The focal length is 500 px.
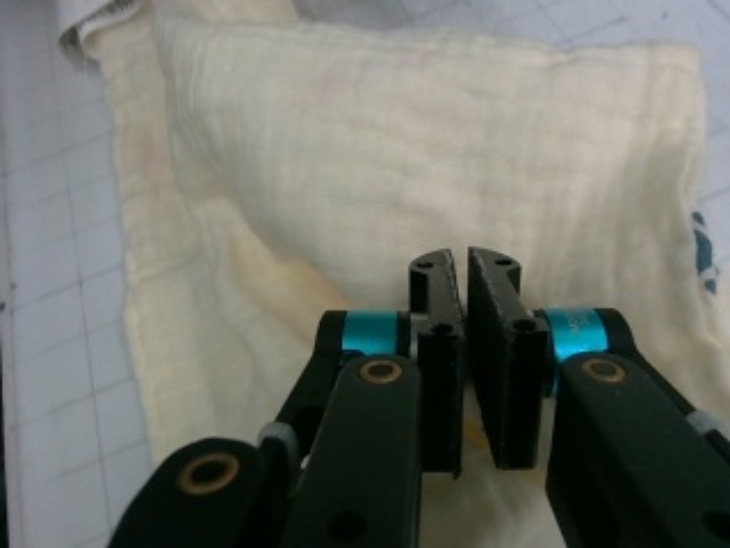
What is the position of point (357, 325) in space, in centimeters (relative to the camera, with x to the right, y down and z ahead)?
(-0.1, 0.9, 8.6)

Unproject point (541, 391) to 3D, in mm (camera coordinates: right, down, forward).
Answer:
(28, 18, 76)

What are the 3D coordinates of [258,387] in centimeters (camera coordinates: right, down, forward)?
(-2.8, 3.1, 13.8)

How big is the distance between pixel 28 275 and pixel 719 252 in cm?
21.9

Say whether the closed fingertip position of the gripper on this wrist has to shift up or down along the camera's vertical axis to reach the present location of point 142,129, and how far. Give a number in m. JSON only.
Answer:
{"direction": "up", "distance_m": 0.061}

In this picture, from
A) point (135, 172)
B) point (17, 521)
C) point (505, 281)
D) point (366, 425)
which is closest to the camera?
point (366, 425)

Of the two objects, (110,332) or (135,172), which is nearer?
(110,332)

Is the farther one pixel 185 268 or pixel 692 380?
pixel 185 268

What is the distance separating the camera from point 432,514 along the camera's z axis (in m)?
0.11

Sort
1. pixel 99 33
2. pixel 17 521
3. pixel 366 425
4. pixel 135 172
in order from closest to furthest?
pixel 366 425
pixel 17 521
pixel 135 172
pixel 99 33

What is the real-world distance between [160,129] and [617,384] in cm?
18.3

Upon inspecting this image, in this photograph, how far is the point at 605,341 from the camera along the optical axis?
7.6cm

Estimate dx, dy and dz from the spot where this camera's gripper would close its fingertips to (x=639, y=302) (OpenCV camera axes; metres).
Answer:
(0.051, 0.001, 0.008)

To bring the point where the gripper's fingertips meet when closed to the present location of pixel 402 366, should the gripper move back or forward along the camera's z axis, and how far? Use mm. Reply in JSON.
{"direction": "back", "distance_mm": 41}

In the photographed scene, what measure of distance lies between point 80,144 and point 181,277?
7.7 centimetres

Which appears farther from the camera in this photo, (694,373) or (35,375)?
(35,375)

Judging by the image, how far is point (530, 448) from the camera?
78 millimetres

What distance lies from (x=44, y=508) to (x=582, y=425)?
147 mm

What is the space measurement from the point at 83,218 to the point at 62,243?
0.035ft

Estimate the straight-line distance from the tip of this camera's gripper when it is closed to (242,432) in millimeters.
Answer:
65

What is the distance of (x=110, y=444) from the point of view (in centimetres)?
14.5

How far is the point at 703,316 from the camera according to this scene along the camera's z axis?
0.11 metres

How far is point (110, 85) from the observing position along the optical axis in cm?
20.7

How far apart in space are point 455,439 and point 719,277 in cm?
10.2

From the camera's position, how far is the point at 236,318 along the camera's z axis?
0.500ft

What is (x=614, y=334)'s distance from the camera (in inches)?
3.01

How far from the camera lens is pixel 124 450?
0.472 feet
